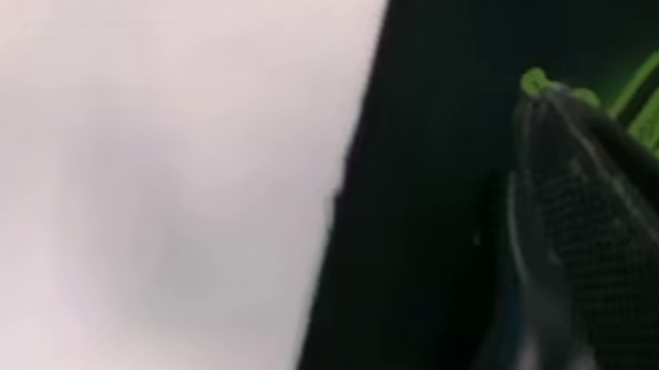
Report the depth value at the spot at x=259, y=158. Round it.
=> Somewhere near 27 cm.
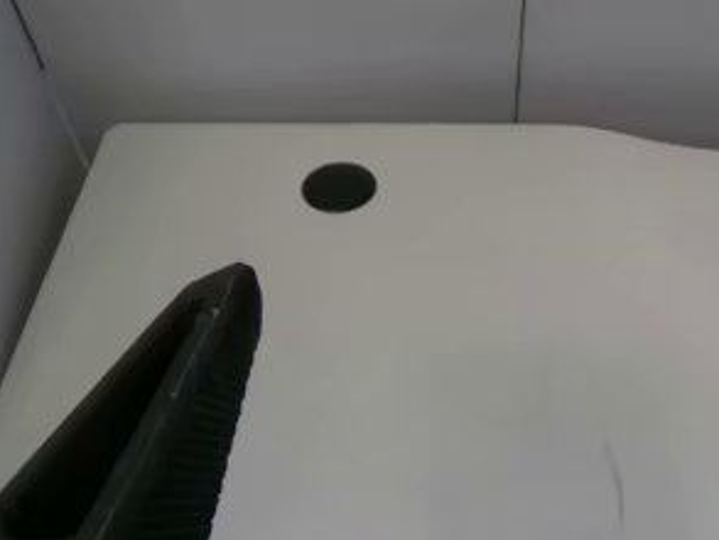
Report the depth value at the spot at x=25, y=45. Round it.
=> Somewhere near 68 cm.
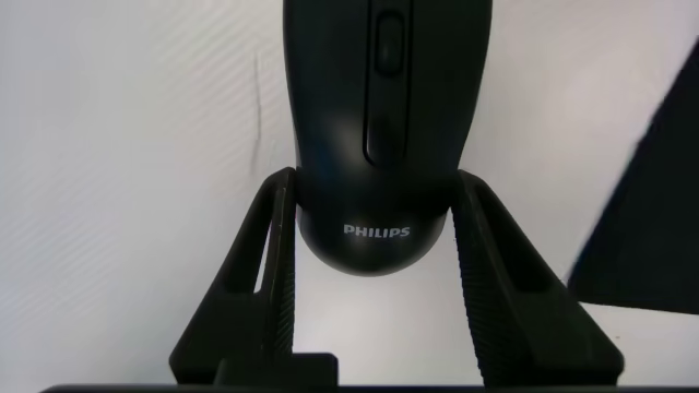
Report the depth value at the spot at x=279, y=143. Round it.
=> Somewhere near 19 cm.
